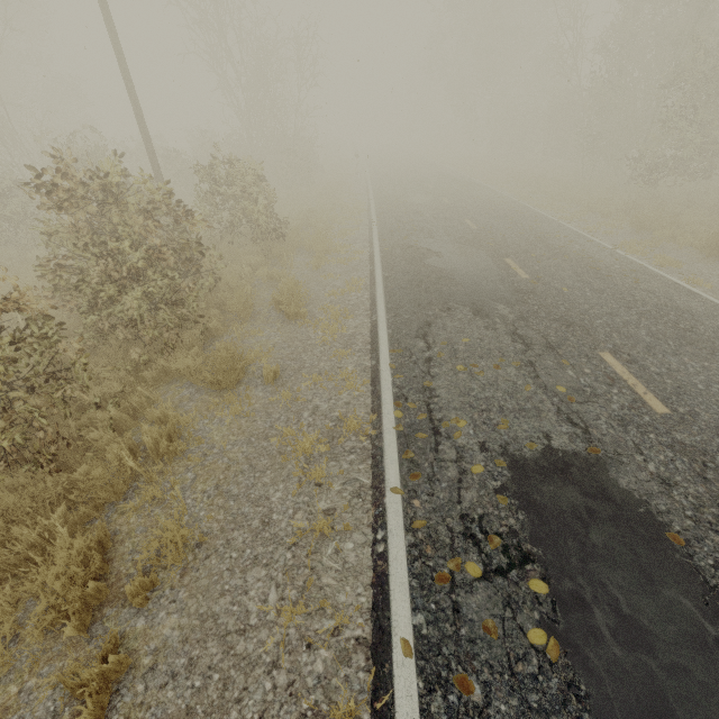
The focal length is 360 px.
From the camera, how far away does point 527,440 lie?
448 cm

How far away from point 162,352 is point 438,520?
18.6ft

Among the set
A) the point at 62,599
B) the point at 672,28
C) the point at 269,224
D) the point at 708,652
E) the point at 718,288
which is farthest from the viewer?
the point at 672,28

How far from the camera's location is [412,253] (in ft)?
36.3

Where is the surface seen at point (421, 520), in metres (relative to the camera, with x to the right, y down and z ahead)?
(0.64, 1.66, 3.71)

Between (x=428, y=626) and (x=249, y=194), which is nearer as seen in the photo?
(x=428, y=626)

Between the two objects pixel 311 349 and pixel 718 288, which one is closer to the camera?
pixel 311 349

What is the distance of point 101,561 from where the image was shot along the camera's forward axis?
349cm

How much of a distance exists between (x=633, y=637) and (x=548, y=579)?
626 millimetres

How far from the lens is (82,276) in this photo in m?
6.21

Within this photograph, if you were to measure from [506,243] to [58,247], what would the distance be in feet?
38.1

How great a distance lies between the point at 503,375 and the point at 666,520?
8.50 feet

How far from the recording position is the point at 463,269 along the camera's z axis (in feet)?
31.6

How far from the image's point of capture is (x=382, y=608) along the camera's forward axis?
10.2 feet

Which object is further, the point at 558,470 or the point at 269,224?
the point at 269,224

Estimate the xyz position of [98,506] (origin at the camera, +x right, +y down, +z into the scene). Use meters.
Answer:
(-3.01, 1.69, 4.14)

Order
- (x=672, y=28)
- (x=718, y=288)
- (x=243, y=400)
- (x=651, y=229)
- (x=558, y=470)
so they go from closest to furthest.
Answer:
(x=558, y=470) → (x=243, y=400) → (x=718, y=288) → (x=651, y=229) → (x=672, y=28)

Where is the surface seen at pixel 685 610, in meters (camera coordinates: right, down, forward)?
(2.62, 2.01, 2.88)

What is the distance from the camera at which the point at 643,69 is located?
1717 cm

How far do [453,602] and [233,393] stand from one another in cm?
429

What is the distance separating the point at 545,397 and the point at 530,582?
8.89ft

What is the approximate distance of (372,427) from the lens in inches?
198

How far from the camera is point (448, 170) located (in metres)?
29.3
